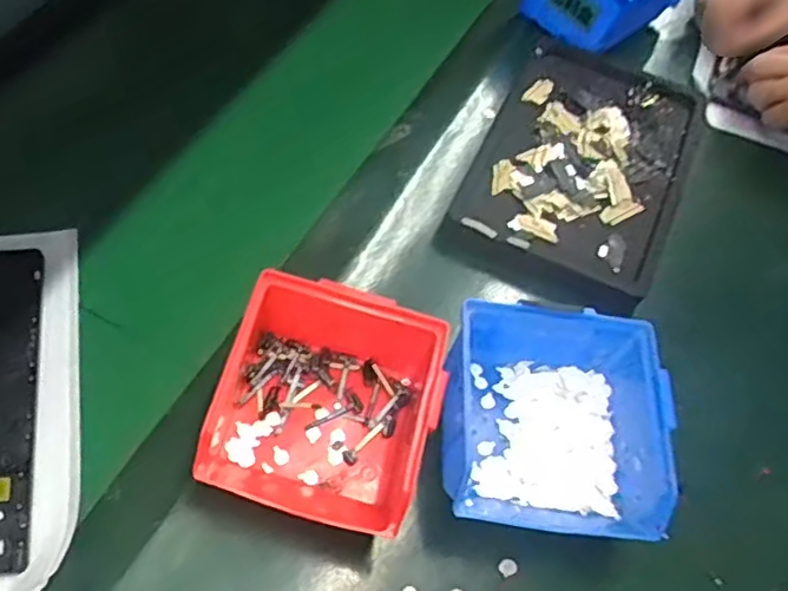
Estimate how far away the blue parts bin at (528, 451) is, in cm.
44.1
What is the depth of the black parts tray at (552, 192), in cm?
56.7
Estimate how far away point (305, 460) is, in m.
0.401
